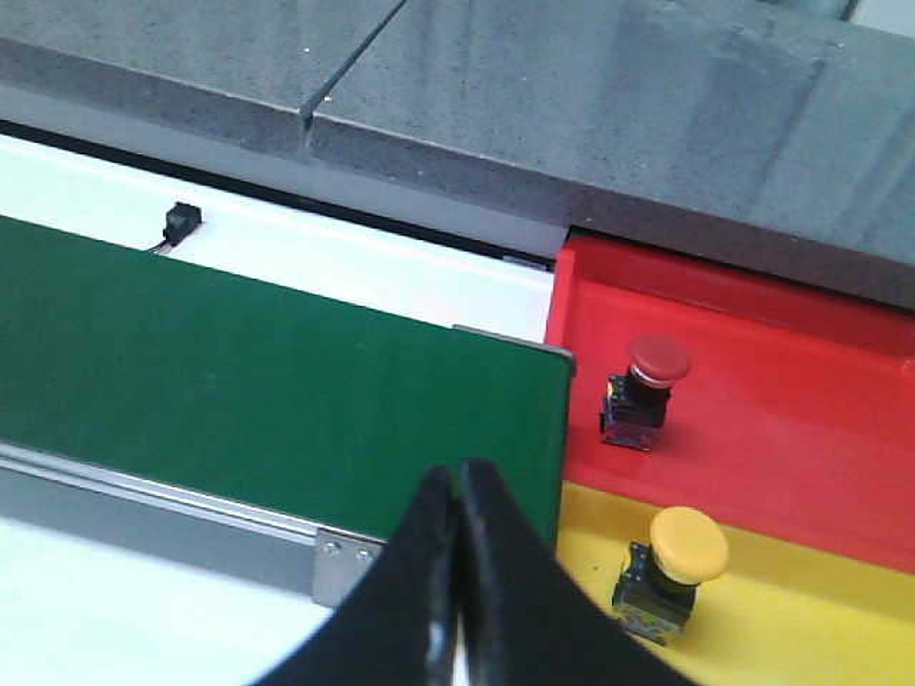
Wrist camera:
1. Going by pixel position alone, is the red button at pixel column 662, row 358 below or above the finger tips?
above
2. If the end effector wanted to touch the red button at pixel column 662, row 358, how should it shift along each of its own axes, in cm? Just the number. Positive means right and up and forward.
(12.3, -9.9, 30.1)
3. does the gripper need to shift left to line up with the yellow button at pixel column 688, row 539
no
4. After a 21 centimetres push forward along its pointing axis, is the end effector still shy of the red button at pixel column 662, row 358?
yes
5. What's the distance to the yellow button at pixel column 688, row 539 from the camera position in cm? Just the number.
34.0
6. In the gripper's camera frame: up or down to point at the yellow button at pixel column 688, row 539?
down
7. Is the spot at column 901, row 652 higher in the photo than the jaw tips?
no
